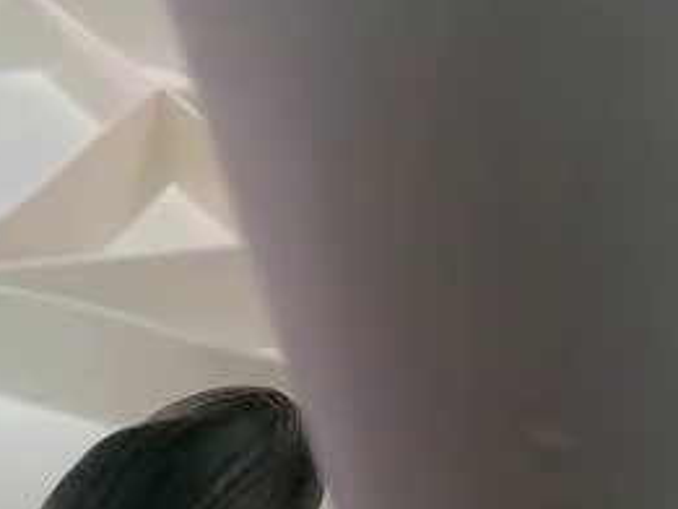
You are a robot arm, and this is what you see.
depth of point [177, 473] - 7 cm
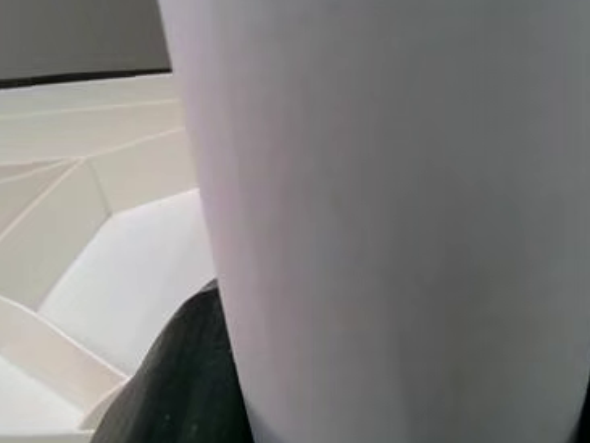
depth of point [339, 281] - 5 cm
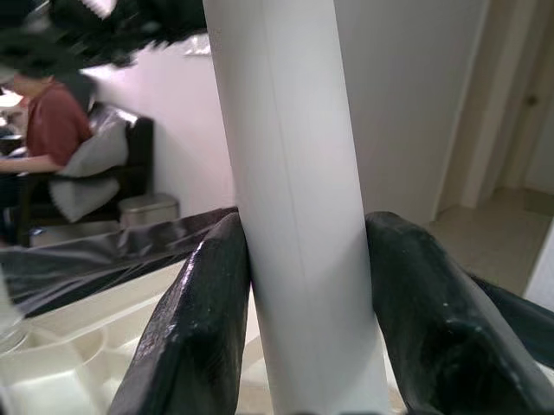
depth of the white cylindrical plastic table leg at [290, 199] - 8 cm
